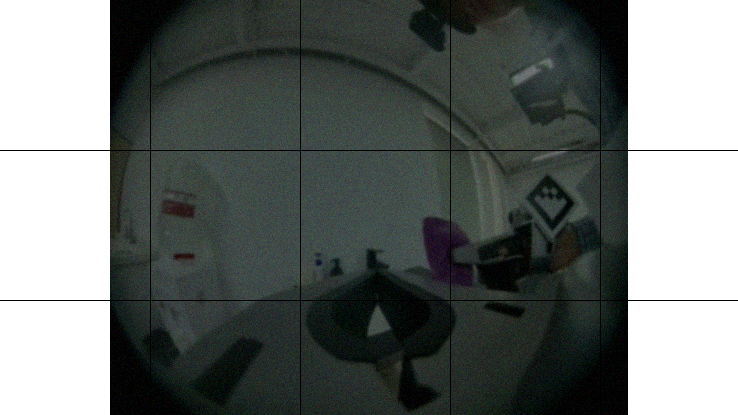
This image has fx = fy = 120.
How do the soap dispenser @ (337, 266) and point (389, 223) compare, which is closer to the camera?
The soap dispenser @ (337, 266)
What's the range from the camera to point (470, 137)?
178.7 cm
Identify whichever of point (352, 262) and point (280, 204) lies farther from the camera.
Point (352, 262)
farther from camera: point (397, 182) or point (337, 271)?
Point (397, 182)
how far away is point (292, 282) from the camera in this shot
51.6 cm
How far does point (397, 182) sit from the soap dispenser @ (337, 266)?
67.1 cm
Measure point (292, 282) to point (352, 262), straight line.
35.0 cm
